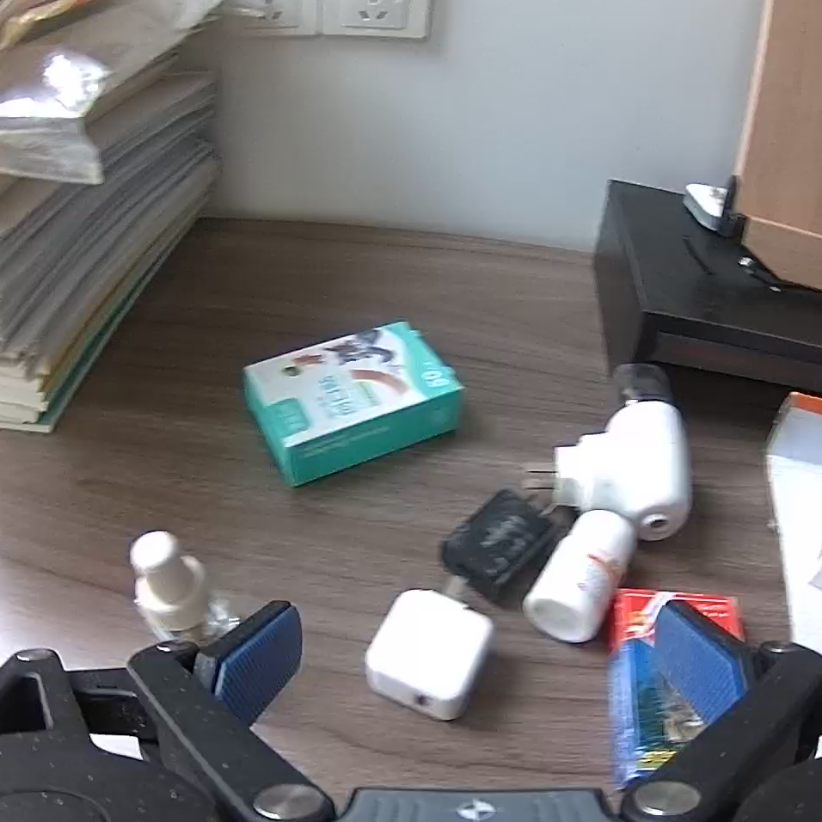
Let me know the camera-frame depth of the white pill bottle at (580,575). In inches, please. About 10.6 in.
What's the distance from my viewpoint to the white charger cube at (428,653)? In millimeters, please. Maybe 241 mm.
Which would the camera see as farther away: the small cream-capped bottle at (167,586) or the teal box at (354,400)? The teal box is the farther one.
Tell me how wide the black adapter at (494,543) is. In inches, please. Just about 1.9 in.
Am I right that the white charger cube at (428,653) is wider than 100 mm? no
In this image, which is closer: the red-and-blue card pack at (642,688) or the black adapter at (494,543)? Should be the red-and-blue card pack.
